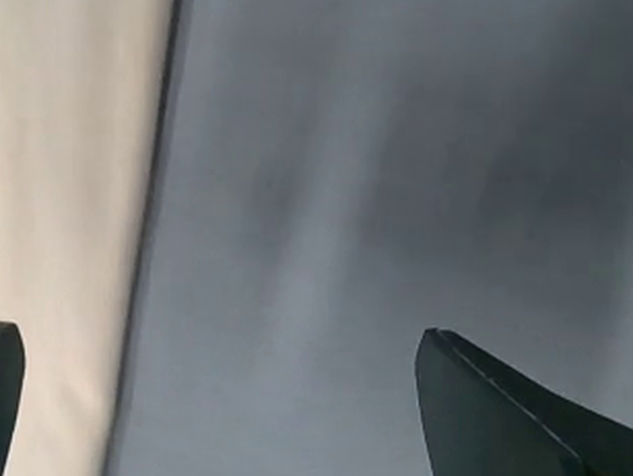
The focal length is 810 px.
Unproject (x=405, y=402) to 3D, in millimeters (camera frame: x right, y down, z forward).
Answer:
(20, 37, 186)

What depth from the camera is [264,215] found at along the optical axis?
0.182 m

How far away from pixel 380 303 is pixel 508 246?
1.20 inches

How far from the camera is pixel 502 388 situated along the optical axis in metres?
0.112

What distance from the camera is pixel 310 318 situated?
0.612 feet

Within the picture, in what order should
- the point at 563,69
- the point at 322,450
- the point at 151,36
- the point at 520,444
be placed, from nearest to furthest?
the point at 520,444, the point at 563,69, the point at 151,36, the point at 322,450

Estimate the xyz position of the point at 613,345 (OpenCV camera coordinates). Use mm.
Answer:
(59, 21, 167)

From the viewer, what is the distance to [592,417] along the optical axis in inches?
4.03

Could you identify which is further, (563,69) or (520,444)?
(563,69)

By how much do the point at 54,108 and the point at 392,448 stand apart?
0.114 meters

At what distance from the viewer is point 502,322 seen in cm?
17.3

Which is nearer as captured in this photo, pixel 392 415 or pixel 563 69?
pixel 563 69

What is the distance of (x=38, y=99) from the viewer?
189 mm

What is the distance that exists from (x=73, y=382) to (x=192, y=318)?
1.72 inches

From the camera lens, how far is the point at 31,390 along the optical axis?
0.219 m

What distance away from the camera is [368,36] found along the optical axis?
163 millimetres

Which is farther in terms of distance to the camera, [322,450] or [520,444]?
[322,450]

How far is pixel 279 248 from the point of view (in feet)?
0.601

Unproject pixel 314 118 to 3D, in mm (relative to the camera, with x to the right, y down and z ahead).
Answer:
(-1, -25, 171)

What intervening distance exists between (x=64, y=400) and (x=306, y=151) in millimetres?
101

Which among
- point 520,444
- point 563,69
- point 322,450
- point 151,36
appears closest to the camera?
point 520,444
